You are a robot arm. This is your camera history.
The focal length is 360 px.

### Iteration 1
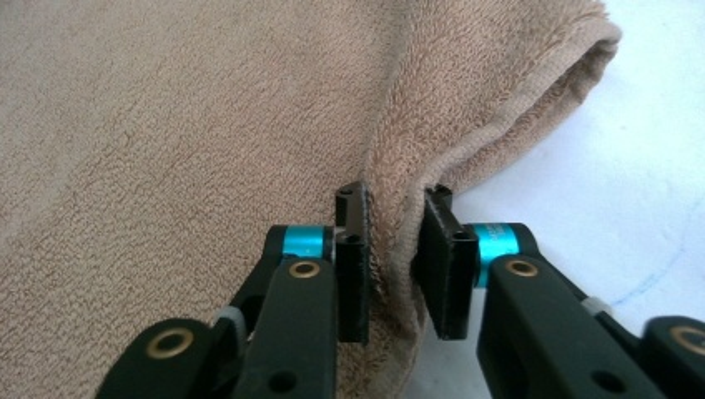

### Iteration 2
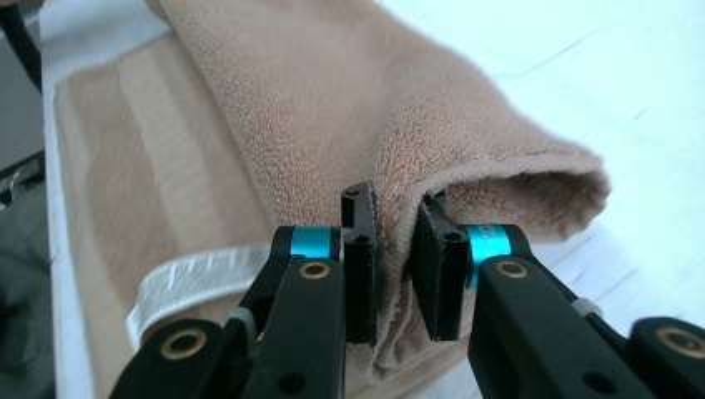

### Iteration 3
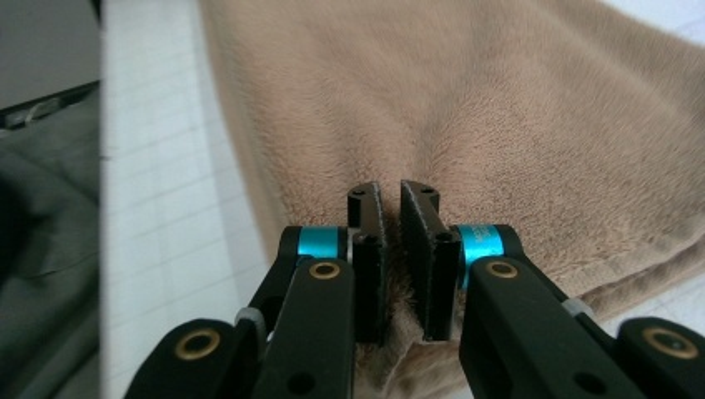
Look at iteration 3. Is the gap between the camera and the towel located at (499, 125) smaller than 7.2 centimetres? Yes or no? no
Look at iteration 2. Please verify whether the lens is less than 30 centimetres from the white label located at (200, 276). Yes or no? yes
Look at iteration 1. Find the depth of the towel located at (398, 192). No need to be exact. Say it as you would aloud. ten centimetres
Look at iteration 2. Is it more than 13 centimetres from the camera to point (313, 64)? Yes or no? yes
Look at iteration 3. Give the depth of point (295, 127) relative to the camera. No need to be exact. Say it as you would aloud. eighteen centimetres
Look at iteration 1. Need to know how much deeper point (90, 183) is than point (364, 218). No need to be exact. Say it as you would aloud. five centimetres
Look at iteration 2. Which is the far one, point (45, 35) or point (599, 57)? point (45, 35)
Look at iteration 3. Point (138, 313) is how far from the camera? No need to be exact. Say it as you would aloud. fourteen centimetres
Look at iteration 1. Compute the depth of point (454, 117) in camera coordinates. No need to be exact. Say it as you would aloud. ten centimetres
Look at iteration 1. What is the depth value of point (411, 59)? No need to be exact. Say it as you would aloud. ten centimetres
